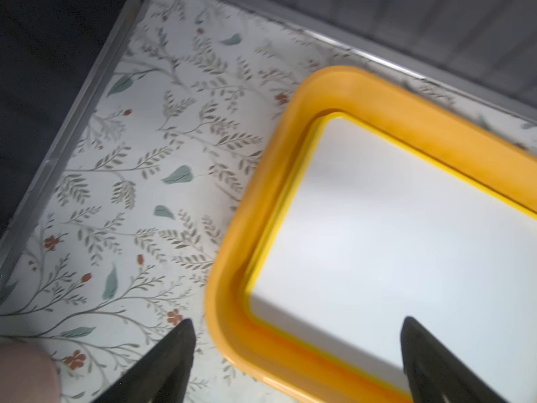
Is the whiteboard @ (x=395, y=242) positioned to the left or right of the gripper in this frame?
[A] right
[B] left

A

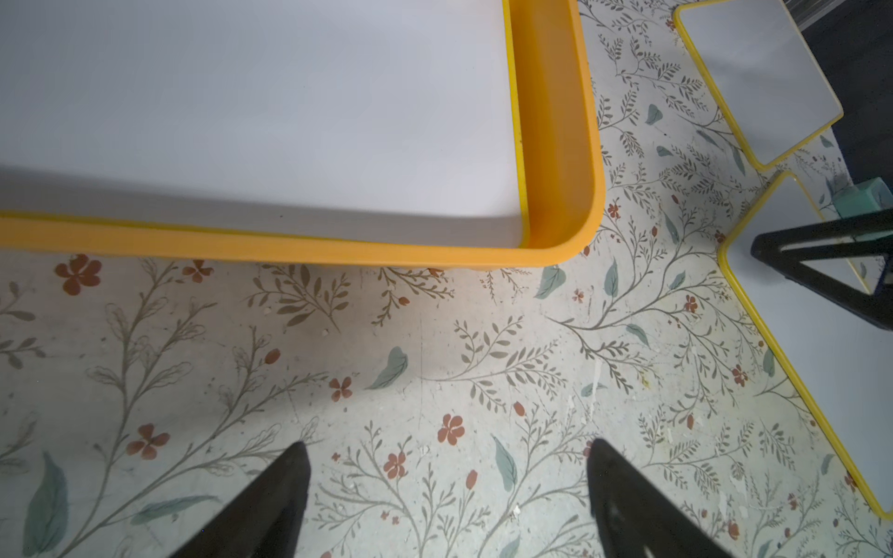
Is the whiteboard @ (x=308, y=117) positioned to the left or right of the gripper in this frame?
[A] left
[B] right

A

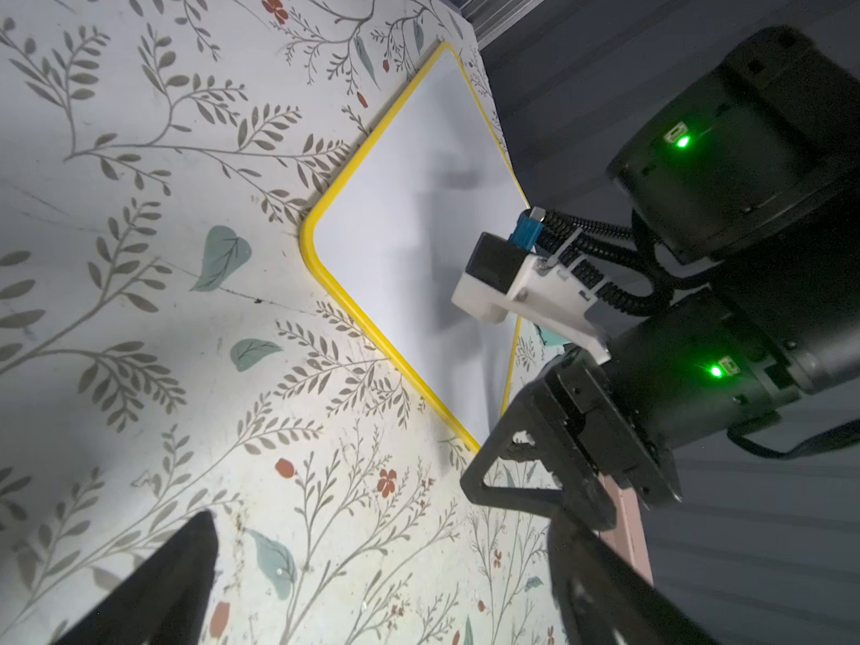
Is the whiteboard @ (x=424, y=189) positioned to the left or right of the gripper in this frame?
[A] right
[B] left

A

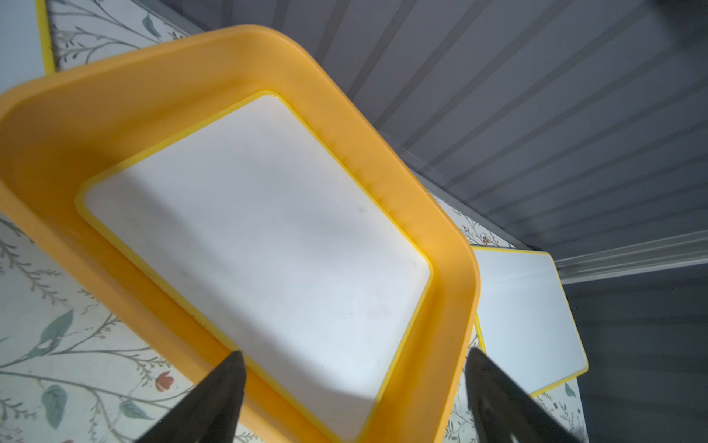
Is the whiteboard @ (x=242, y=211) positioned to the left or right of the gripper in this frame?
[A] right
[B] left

B

